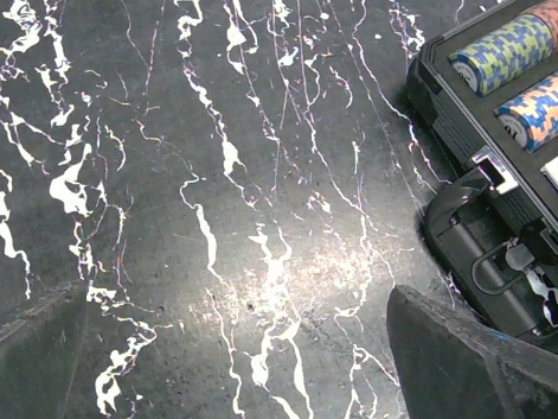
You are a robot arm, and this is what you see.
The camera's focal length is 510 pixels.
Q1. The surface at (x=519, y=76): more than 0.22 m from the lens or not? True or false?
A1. true

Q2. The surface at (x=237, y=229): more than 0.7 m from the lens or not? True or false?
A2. false

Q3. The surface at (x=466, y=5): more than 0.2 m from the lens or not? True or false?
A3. true

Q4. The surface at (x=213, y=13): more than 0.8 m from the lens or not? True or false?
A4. false

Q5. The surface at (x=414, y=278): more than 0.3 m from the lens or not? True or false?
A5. true

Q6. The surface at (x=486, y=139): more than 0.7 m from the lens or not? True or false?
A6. false

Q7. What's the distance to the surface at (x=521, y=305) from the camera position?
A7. 0.367 m

